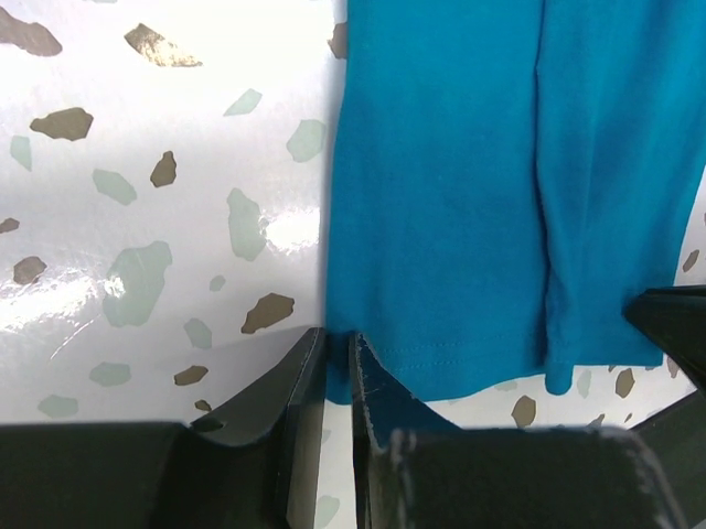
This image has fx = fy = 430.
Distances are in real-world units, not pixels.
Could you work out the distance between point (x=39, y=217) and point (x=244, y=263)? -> About 5.4 centimeters, straight-line.
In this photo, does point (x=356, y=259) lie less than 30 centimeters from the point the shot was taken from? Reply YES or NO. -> YES.
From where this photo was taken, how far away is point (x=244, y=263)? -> Estimated at 13.5 centimeters.
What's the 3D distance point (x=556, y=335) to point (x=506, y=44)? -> About 11.5 centimeters, straight-line.
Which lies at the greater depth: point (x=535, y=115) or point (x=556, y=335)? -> Point (x=556, y=335), it's more distant.
